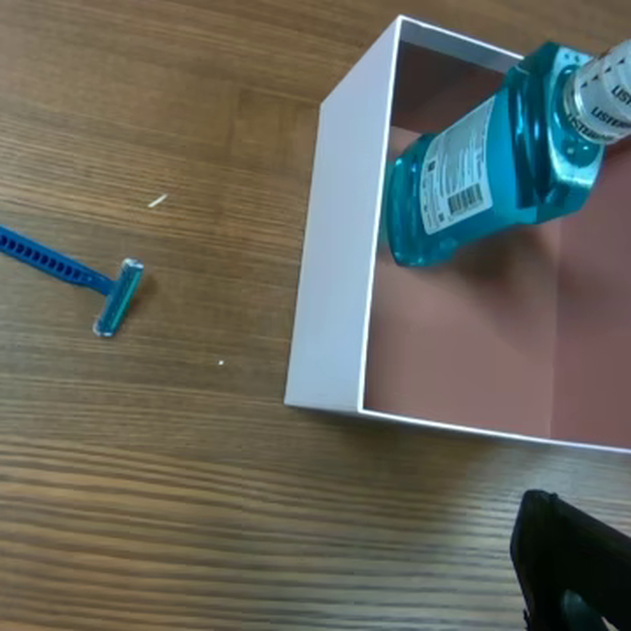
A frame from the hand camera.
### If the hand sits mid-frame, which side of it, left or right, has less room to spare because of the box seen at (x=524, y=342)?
right

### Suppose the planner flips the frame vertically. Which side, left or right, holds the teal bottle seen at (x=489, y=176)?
right

